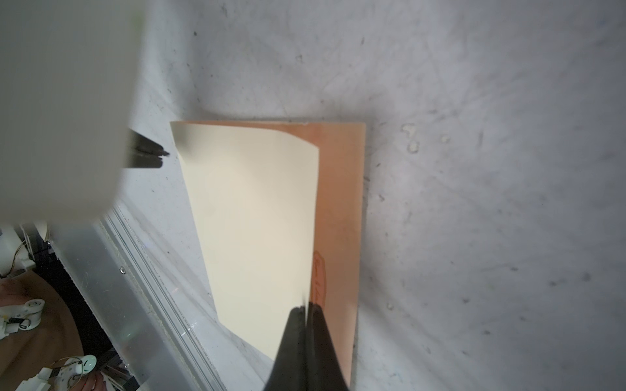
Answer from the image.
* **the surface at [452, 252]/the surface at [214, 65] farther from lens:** The surface at [214, 65].
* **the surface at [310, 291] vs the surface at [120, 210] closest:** The surface at [310, 291].
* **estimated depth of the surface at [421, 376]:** 9.4 cm.
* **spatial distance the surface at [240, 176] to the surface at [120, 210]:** 18.3 cm.
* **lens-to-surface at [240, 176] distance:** 10.7 cm.
